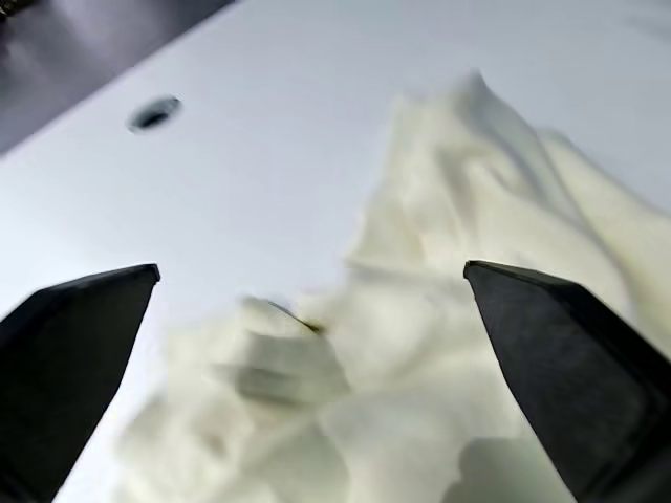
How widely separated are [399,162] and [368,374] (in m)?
0.150

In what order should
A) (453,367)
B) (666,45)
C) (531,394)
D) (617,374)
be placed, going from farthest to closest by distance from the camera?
(666,45), (453,367), (531,394), (617,374)

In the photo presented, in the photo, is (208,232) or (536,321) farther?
(208,232)

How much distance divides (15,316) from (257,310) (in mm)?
131

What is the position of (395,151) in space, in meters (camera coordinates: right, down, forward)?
(0.044, -0.087, 0.239)

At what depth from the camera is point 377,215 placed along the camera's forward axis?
0.211m

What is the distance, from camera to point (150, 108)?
0.378 m

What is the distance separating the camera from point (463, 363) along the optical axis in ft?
0.490

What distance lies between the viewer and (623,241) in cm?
16.3

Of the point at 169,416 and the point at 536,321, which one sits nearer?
the point at 536,321

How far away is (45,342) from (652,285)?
0.743 ft

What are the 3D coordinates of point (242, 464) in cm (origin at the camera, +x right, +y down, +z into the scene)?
(-4.3, 8.9, 14.3)

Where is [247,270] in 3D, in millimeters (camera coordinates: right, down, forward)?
(-61, 3, 217)

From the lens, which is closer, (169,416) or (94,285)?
(94,285)

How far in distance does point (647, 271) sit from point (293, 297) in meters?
0.184

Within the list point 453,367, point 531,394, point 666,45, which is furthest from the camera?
point 666,45

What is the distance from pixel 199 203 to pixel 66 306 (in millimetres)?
224

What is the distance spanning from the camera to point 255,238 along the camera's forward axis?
0.766 ft

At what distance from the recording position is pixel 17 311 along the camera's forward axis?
0.062 metres

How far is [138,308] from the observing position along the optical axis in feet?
0.305

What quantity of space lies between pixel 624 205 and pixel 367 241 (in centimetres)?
13.9

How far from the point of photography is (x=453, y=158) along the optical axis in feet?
0.676

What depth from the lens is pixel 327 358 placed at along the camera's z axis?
0.169 metres
